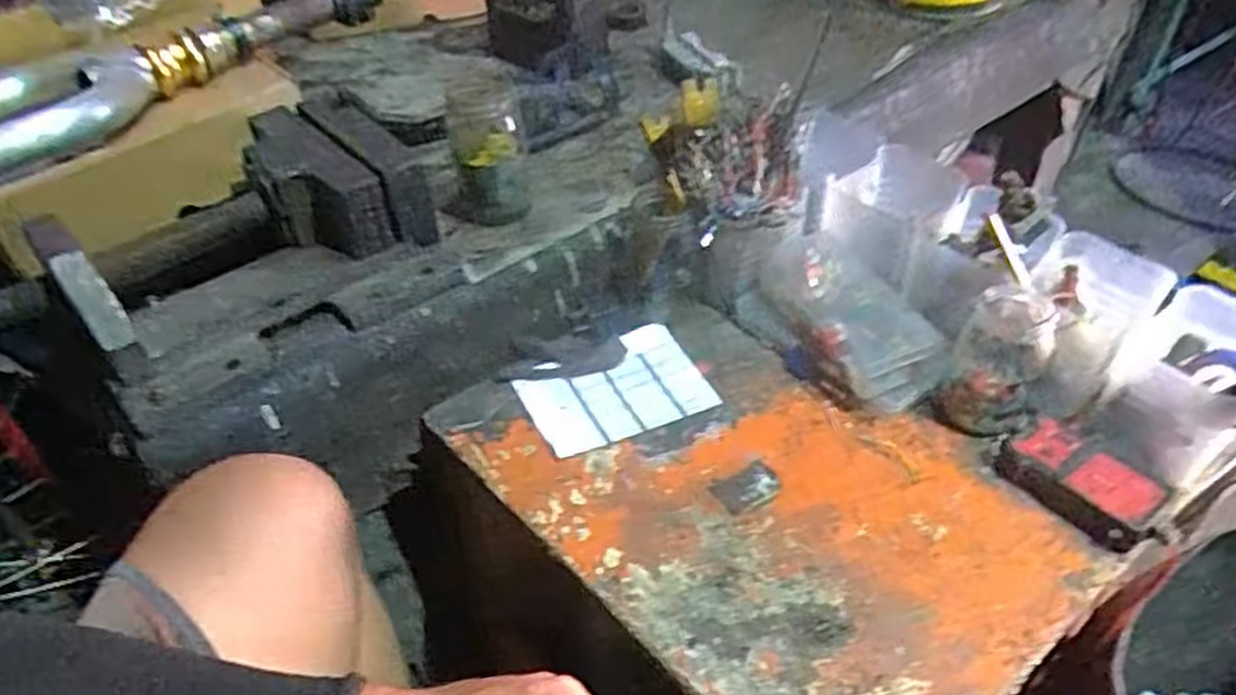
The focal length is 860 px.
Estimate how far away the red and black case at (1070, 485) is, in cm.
61.0
